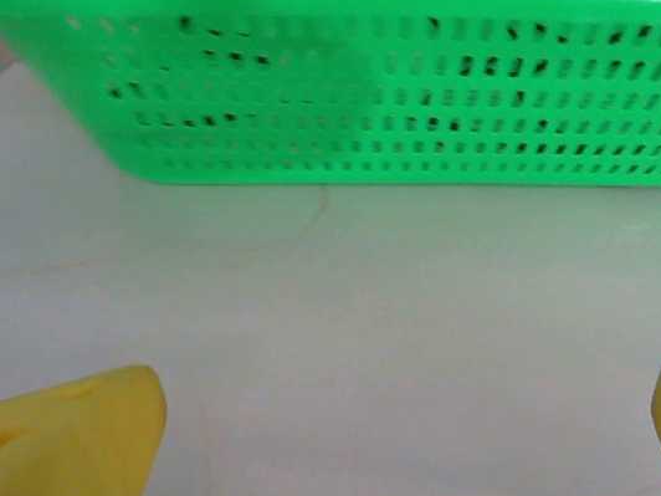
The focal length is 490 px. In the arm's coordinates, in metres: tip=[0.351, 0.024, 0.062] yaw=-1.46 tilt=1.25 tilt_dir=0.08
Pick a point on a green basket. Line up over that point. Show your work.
Green basket: pixel (275, 60)
Where the gripper would land: (393, 475)
Offset right in the picture: about -0.037 m
Offset up in the picture: about 0.078 m
Picture right, in the arm's axes = (cos(yaw), sin(yaw)) = (cos(-1.46), sin(-1.46)) = (0.111, -0.994)
Picture up, in the arm's axes = (-sin(yaw), cos(yaw)) = (0.994, 0.111)
Move = offset right * picture right + offset up * picture up = -0.037 * (0.111, -0.994) + 0.078 * (0.994, 0.111) = (0.073, 0.045) m
New position = tip + move = (0.351, 0.024) + (0.073, 0.045) = (0.424, 0.069) m
Distance to move = sqrt(0.073^2 + 0.045^2) = 0.086 m
Lined up before moving (within 0.02 m)? 0.086 >= 0.02, so no
